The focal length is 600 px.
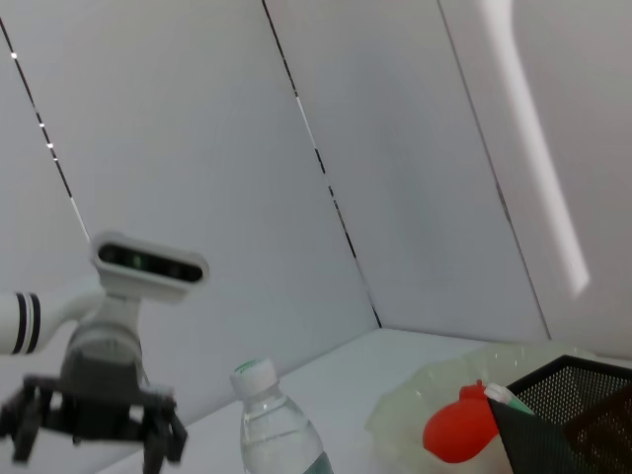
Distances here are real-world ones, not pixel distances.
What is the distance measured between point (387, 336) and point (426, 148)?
362 millimetres

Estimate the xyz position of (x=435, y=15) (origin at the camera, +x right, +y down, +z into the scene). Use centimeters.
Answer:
(13.0, -25.5, 69.0)

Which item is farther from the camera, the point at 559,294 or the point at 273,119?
the point at 273,119

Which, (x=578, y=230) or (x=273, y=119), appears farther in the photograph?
(x=273, y=119)

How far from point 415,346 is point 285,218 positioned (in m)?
0.306

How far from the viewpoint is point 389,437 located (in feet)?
1.825

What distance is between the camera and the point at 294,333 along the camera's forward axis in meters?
1.031

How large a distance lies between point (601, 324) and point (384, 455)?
29.1 cm

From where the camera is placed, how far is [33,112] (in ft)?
2.853

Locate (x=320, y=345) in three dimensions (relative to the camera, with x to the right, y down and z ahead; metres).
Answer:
(-0.004, 0.188, 1.048)

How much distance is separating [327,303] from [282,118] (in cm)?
33.3

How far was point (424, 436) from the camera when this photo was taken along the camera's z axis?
52.2 centimetres

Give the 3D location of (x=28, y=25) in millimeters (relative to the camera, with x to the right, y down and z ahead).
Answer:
(-426, -309, 874)

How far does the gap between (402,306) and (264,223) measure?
27.1 centimetres

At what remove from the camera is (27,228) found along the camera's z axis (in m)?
0.862

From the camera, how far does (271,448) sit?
0.416 metres

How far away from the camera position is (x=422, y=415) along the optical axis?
0.603m

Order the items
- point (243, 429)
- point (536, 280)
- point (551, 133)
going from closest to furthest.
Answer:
point (243, 429)
point (551, 133)
point (536, 280)

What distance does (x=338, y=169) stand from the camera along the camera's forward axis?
1016 mm

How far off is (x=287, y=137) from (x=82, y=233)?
36.7 centimetres

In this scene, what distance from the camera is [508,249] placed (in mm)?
725

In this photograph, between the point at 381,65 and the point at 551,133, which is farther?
the point at 381,65

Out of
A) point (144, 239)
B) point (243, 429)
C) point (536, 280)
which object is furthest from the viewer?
point (144, 239)
